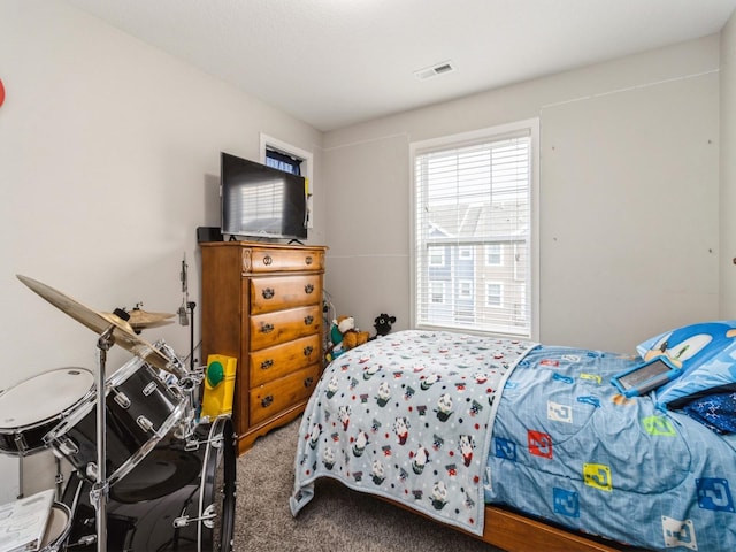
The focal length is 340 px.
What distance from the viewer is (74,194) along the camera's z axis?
74.2 inches

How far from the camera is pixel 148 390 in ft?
4.14

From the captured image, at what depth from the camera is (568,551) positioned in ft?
4.00

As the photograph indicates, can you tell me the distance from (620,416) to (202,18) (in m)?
2.85

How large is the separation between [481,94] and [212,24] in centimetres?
206

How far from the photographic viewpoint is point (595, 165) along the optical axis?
2479mm

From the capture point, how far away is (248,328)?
7.48 feet

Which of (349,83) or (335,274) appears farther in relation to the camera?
(335,274)

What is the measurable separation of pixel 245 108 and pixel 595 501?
10.8 ft

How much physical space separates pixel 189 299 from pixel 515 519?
7.57 feet

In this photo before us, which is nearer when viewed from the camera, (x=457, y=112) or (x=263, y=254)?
(x=263, y=254)

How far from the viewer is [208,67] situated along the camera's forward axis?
250cm

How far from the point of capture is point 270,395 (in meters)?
2.46

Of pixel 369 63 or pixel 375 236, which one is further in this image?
pixel 375 236

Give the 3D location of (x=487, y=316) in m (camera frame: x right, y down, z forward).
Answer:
(1.01, 0.35, 2.90)

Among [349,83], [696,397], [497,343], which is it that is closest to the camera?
[696,397]

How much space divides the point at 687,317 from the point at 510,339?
109 cm

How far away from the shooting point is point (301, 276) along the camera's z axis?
2740mm

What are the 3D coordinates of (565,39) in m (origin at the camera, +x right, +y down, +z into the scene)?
(1.26, -1.51, 2.18)

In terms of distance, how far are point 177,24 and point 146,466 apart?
237 centimetres

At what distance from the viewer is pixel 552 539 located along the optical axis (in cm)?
124

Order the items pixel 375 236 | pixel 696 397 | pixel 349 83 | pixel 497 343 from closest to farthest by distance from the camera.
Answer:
pixel 696 397
pixel 497 343
pixel 349 83
pixel 375 236

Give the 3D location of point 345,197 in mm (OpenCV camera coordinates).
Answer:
(-236, -827, 3596)
